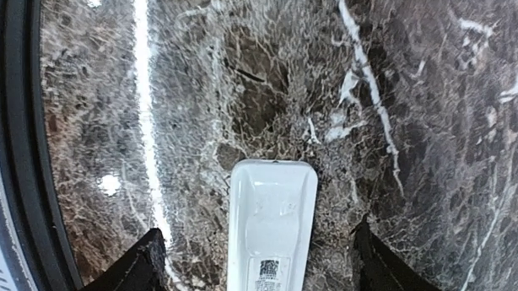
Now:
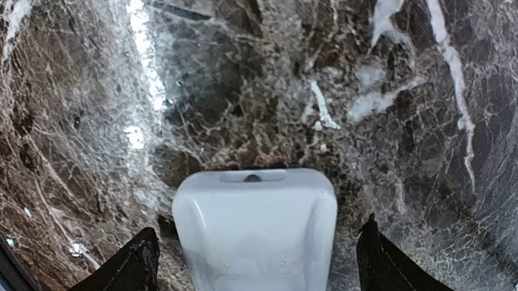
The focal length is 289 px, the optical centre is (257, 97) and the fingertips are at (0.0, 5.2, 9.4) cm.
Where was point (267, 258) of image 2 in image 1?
[282, 201]
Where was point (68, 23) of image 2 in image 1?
[184, 68]
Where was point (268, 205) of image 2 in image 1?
[285, 174]
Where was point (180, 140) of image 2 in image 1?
[238, 142]
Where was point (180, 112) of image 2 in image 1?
[240, 126]
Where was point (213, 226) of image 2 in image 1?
[255, 180]
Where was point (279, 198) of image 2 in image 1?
[290, 170]
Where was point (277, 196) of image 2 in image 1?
[289, 169]
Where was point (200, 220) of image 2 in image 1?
[248, 178]
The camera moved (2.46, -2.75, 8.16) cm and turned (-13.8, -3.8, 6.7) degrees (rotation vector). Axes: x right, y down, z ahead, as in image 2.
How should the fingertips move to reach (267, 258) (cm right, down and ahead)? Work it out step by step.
In image 1: (282, 201)
Lens distortion: noticeable, but triangulation still works here
Corrected for the turn = (282, 201) rotated by (13.8, 3.8, -6.7) degrees = (307, 124)
Disparity in y = 124 − 258 = -134 px
Pixels from centre = 124 − 97 = 27 px
Depth = (focal length × move down − pixels from centre × move ahead) / disparity = (289 × (-2.75) − 27 × 8.16) / (-134) = (-794.75 − 220.32) / (-134) = -1015.07 / (-134) = 7.6 cm
Right of the camera ≈ 0.3 cm
Down from the camera ≈ 4.7 cm
From the fingertips = (right, down, depth) − fingertips = (0.3, 4.7, 7.6) − (0.0, 5.2, 9.4) = (0.3, -0.5, -1.8) cm
Between the fingers? maybe
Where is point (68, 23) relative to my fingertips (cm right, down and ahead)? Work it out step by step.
In image 1: (184, 68)
Lens distortion: too large to triangulate
Depth by eye ≈ 7.7 cm
Right of the camera ≈ -6.0 cm
Down from the camera ≈ -2.4 cm
From the fingertips = (right, down, depth) − fingertips = (-6.0, -2.4, 7.7) − (0.0, 5.2, 9.4) = (-6.0, -7.6, -1.7) cm
Between the fingers? no
